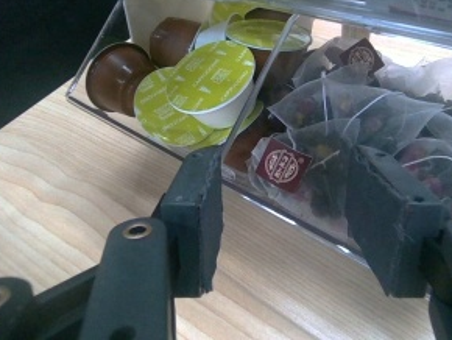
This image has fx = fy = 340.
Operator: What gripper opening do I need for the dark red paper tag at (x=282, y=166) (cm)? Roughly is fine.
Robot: about 2 cm
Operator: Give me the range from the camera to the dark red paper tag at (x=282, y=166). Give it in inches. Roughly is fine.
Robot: about 6 in
